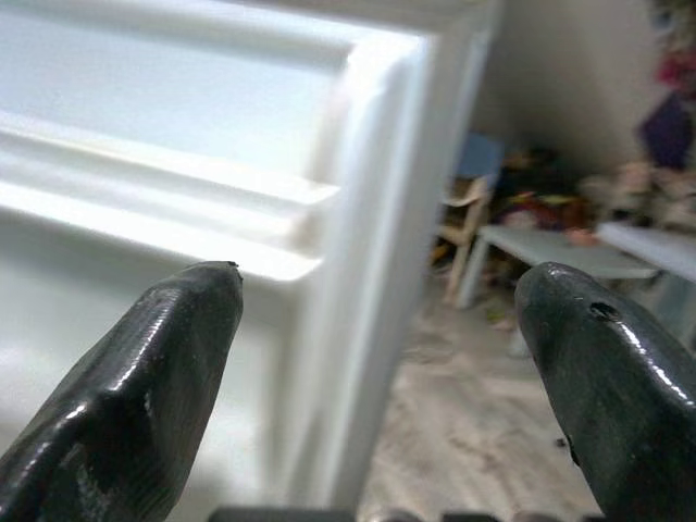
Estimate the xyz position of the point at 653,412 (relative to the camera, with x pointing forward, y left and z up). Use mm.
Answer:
(62, -42, -21)

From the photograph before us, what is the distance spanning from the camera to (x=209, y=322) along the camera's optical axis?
0.263ft

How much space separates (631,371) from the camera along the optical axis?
66 millimetres

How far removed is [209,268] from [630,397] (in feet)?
0.265

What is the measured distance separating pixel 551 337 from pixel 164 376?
0.071 m

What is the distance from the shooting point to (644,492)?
6.1 cm

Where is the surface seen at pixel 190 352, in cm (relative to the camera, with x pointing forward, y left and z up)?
(7.2, 2.6, -1.5)

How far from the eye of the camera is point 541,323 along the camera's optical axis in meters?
0.093

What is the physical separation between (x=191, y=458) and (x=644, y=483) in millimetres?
72

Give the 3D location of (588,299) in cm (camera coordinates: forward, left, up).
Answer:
(8.0, -4.3, -0.7)

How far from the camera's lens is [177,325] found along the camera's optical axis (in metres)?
0.069

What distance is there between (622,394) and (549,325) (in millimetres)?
24

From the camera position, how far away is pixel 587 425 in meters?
0.075

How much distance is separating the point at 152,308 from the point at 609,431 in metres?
0.075

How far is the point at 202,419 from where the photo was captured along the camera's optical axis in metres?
0.082

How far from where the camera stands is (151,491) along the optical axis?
67 mm

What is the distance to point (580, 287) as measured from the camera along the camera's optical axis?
3.33 inches
